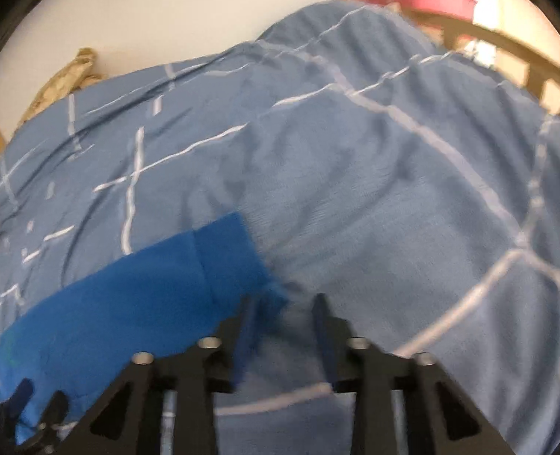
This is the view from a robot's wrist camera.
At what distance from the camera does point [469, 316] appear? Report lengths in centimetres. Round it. 9
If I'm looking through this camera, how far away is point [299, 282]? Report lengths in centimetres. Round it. 13
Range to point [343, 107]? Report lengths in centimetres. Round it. 24
